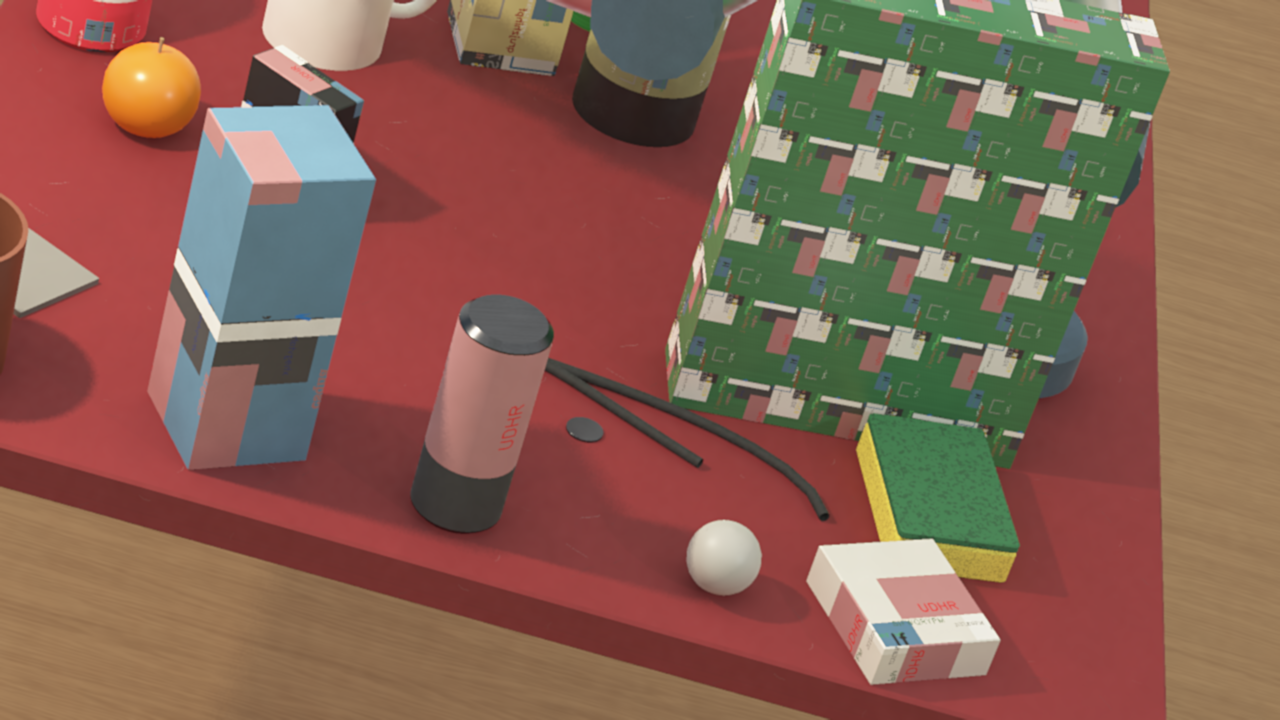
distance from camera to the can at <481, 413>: 1.80 meters.
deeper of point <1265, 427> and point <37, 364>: Point <1265, 427>.
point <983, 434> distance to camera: 2.02 meters.
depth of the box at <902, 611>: 1.86 meters.
